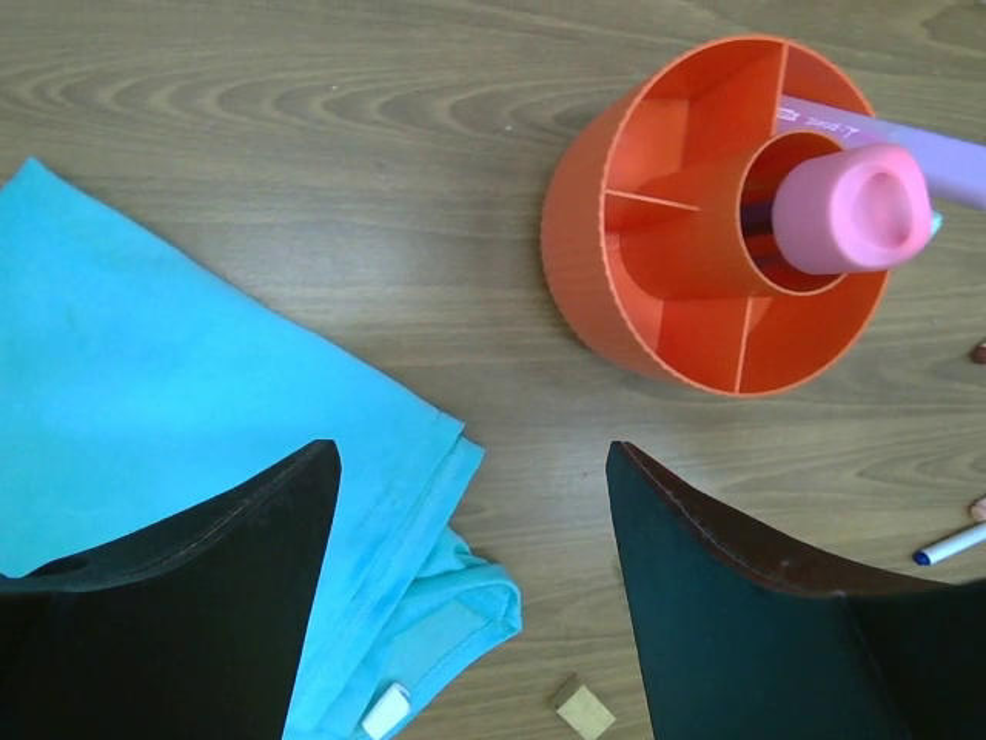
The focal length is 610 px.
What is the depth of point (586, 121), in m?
0.328
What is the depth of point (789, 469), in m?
0.377
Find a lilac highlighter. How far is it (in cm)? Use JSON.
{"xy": [952, 162], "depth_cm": 24.0}
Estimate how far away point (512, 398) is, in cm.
33.4
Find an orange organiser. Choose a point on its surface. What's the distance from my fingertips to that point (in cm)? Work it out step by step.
Where the fingertips would meet: at (471, 453), depth ≈ 14.9 cm
Orange organiser: at (658, 281), depth ≈ 30.2 cm
Ahead = object depth - fingertip depth = 30.2 - 14.9 = 15.3 cm
Right of the fingertips ≈ 8.7 cm
Down from the fingertips ≈ -6.7 cm
Distance = sqrt(ahead^2 + right^2 + down^2) = sqrt(15.3^2 + 8.7^2 + (-6.7)^2) = 18.8 cm
